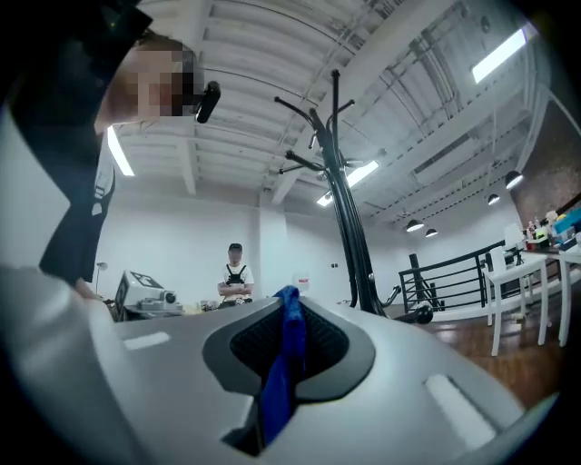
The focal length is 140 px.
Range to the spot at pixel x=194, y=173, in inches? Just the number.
73.6

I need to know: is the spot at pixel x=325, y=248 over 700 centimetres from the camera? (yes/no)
No

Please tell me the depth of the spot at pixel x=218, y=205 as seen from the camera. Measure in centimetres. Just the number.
237.8

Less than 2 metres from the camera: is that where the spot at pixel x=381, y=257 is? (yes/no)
No

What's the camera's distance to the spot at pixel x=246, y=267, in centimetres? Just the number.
170.0

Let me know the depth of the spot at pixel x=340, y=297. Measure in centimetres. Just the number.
298.1

